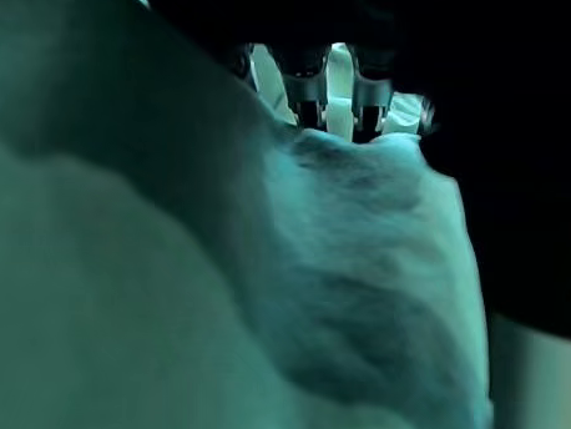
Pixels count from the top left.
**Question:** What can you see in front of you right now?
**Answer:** A rumpled, teal-tinted piece of what looks like cloth hangs from my gripper's fingers at the top, with a pale surface at the lower left and black areas above and to the right.

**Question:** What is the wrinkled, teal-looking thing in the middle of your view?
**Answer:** It looks like a piece of cloth.

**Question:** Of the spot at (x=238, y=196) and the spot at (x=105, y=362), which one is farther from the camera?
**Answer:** The spot at (x=238, y=196).

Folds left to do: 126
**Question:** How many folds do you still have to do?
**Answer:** 126 folds

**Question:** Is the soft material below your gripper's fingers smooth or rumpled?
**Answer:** It is rumpled, with soft creases.

